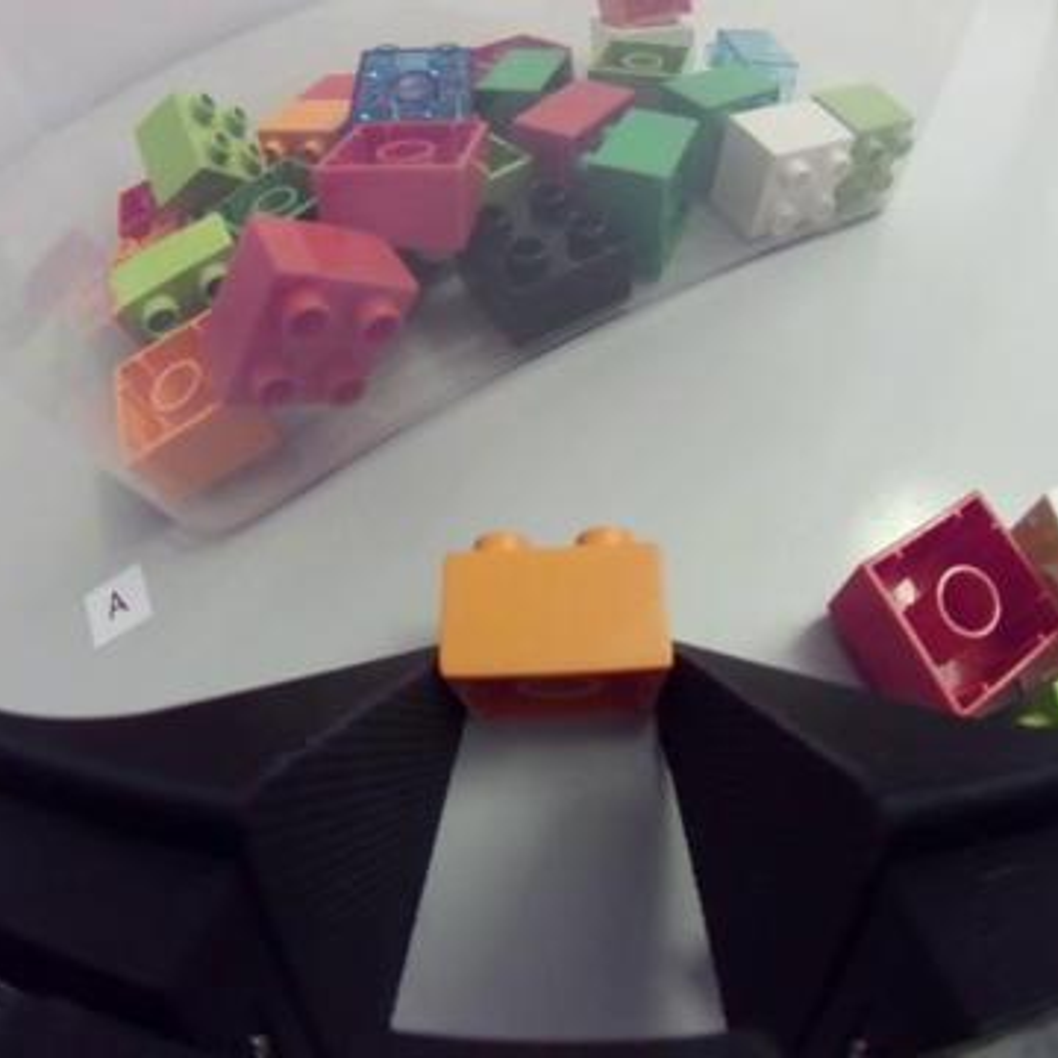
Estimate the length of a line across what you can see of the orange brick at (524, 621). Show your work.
Actual size ≈ 3.2 cm
Edge pixels: (439, 621), (665, 621)
Size in the image = 665 - 439 = 226 px
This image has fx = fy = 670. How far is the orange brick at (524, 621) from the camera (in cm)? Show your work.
Depth = focal length * actual size / size in the image = 670 * 3.2 / 226 = 9.5 cm
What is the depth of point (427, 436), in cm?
14.6
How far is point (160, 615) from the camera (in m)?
0.125
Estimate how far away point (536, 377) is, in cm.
15.3
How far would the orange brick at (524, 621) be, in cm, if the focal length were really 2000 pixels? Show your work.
Depth = focal length * actual size / size in the image = 2000 * 3.2 / 226 = 28.3 cm
